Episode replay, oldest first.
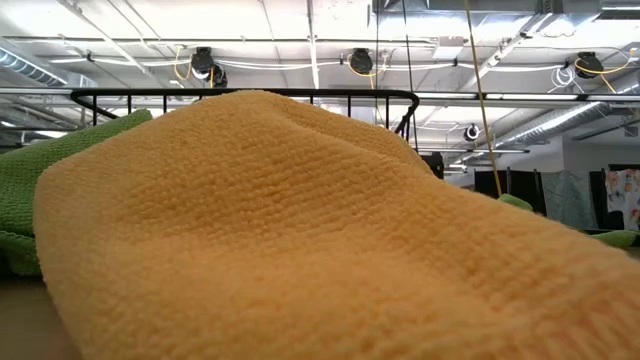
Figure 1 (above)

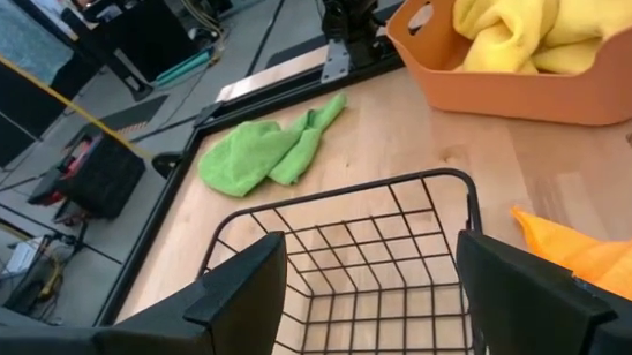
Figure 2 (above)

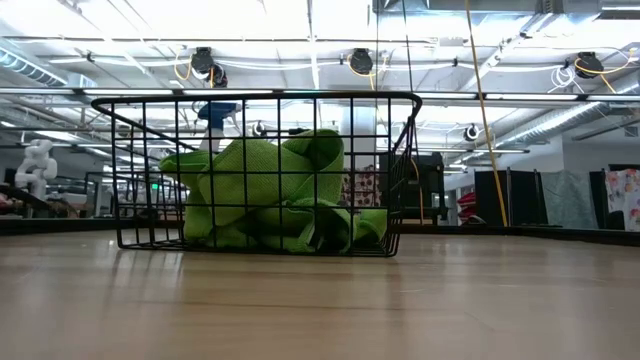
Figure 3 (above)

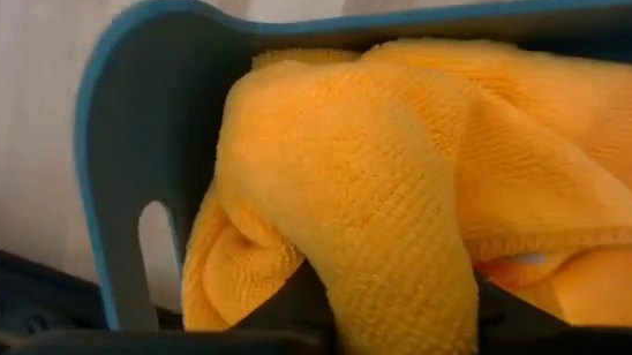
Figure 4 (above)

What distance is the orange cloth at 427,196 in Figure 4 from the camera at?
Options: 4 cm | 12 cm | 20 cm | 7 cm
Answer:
7 cm
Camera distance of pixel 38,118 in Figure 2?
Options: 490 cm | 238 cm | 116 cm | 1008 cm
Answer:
490 cm
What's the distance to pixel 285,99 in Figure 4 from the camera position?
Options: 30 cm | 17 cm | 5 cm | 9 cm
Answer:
9 cm
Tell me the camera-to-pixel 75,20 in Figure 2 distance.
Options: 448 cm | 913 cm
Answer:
448 cm
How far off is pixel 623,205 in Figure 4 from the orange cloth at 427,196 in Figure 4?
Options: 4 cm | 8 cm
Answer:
8 cm
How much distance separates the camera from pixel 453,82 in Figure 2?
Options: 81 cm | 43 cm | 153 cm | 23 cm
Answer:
43 cm
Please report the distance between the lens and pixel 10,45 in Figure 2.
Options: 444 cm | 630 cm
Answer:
444 cm
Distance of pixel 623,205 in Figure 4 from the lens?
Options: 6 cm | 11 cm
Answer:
11 cm
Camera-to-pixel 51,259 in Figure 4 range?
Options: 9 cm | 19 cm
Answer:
19 cm
